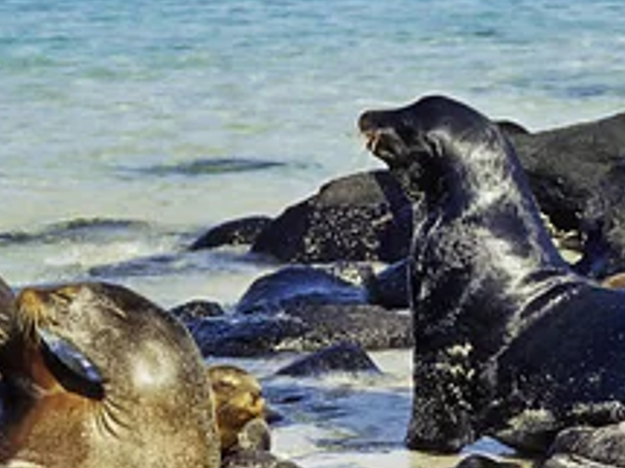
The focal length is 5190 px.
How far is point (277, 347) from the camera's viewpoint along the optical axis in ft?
59.9

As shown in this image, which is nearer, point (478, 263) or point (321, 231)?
point (478, 263)

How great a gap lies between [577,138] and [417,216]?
10.3 meters

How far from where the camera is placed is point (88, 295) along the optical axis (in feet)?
44.4

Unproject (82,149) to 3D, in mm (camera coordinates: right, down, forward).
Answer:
(-1269, -466, 28794)

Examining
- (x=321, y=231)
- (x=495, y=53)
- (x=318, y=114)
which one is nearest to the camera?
(x=321, y=231)

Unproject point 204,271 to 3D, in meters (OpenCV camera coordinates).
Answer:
(-0.46, 0.16, 22.09)

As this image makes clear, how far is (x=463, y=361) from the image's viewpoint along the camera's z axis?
15467 millimetres

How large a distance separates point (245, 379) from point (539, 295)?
1300mm

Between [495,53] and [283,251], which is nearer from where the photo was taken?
[283,251]

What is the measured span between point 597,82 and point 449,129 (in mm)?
18719

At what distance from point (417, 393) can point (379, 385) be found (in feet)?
5.38

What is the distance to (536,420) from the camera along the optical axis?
15.0 m

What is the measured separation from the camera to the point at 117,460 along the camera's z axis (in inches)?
518

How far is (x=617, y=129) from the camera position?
86.9ft

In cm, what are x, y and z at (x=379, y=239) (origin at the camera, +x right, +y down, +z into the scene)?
(29, 3, 2269)

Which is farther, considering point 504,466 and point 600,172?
point 600,172

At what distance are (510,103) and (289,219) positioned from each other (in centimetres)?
960

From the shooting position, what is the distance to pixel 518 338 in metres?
15.4

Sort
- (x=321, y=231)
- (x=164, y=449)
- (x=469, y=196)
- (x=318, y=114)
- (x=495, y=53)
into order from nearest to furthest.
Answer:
(x=164, y=449)
(x=469, y=196)
(x=321, y=231)
(x=318, y=114)
(x=495, y=53)

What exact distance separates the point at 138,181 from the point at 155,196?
833mm

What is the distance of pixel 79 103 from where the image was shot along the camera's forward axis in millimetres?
32718

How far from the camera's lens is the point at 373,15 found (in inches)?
1653
